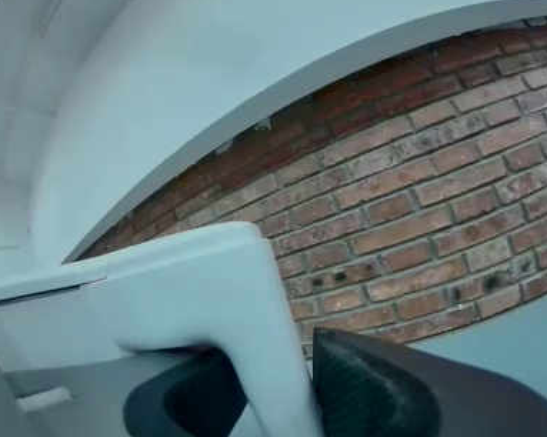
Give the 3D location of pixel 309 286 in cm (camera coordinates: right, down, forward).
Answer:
(8.9, 17.2, 52.5)

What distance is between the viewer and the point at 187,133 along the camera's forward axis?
0.555 m

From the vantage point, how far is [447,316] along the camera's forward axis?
0.371m

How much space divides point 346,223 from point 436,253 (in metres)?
0.216

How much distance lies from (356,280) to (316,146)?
13.69 inches

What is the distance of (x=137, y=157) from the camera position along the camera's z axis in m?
0.668

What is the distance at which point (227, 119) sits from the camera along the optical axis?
516 millimetres

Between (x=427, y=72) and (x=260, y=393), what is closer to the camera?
(x=260, y=393)

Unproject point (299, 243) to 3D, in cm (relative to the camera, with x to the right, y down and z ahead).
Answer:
(6.5, 6.4, 54.4)

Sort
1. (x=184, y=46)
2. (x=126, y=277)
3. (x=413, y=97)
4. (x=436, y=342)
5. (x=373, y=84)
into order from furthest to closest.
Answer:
(x=184, y=46)
(x=373, y=84)
(x=413, y=97)
(x=436, y=342)
(x=126, y=277)

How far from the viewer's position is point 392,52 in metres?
0.389

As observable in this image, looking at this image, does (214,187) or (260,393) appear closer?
(260,393)

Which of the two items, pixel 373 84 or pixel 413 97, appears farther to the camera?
pixel 373 84

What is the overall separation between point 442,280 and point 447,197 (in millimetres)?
184

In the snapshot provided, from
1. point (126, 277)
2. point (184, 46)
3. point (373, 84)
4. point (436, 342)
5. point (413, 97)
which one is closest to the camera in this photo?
point (126, 277)

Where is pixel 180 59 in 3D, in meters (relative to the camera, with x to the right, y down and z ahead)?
(-0.312, -0.525, 0.600)

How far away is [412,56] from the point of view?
16.30 inches

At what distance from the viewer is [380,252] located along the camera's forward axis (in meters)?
0.455

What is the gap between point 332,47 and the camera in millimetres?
380

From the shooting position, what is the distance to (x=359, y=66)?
0.429 meters

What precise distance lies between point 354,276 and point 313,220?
16.9 centimetres

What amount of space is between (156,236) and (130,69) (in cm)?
75.7

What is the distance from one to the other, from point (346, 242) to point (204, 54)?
665mm
